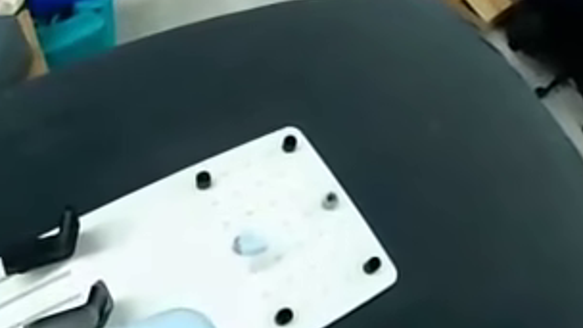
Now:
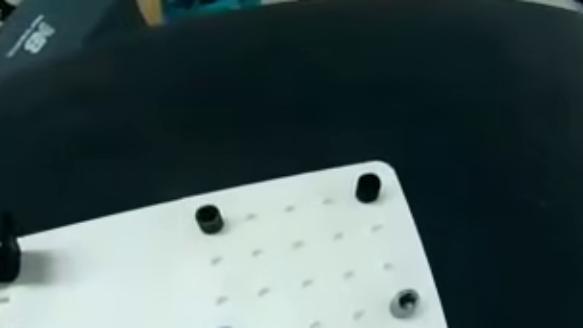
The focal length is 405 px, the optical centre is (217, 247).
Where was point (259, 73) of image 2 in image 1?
[192, 81]
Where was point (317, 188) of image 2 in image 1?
[259, 150]
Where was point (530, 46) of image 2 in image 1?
[369, 28]
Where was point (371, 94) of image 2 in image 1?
[270, 85]
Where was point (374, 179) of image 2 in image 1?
[292, 138]
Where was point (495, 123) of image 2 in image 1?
[354, 88]
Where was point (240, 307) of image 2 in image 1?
[239, 224]
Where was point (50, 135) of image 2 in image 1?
[43, 150]
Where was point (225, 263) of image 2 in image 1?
[221, 203]
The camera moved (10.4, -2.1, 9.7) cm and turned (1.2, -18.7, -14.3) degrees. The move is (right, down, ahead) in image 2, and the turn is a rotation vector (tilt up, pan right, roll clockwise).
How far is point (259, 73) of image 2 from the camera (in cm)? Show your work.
Match in image 1: (192, 81)
Lens distortion: too large to triangulate
Depth by eye ≈ 25.4 cm
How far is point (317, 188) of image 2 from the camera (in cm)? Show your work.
Match in image 1: (259, 150)
Lens distortion: small
Without the rotation = (259, 150) rotated by (-1.2, 18.7, 14.3) degrees = (426, 182)
Parallax in x = 426 − 317 = 109 px
Pixels from centre = 426 − 217 = 209 px
Depth = (focal length × move right − pixels from centre × move ahead) ÷ parallax = (405 × 10.4 − 209 × 9.7) ÷ 109 = (4212 − 2027.3) ÷ 109 = 2184.7 ÷ 109 = 20.0 cm
